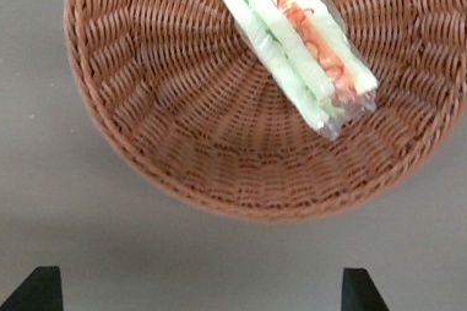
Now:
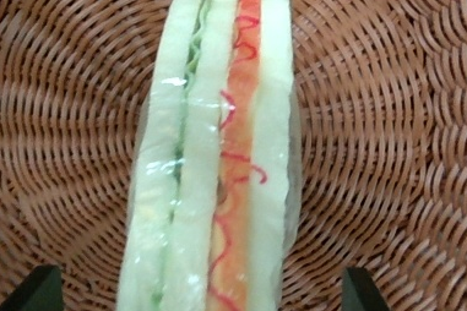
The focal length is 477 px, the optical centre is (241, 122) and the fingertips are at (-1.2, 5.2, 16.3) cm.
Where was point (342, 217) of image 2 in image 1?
[377, 47]
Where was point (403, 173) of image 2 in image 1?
[404, 4]
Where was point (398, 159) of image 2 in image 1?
out of view
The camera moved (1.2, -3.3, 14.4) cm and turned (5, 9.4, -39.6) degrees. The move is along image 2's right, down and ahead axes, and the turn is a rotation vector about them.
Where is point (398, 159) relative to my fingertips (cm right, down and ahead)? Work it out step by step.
Same point in image 1: out of view, so can't triangulate
Depth ≈ 22.7 cm
Right of the camera = (x - centre x) · depth / focal length = (398 - 241) · 22.7 / 477 = 7.5 cm
Down from the camera = (y - centre y) · depth / focal length = (159 - 122) · 22.7 / 477 = 1.8 cm
Offset = (right, down, depth) - fingertips = (7.5, 1.8, 22.7) - (-1.2, 5.2, 16.3) = (8.7, -3.4, 6.4) cm
Is that point where the fingertips would close? no
